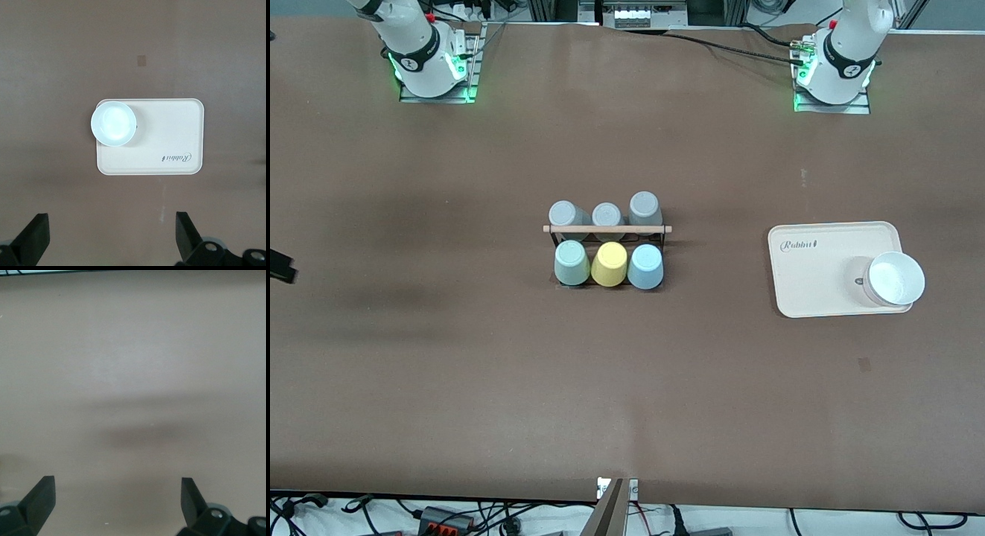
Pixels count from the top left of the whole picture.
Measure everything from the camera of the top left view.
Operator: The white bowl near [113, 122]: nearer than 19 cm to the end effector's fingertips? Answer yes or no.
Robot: no
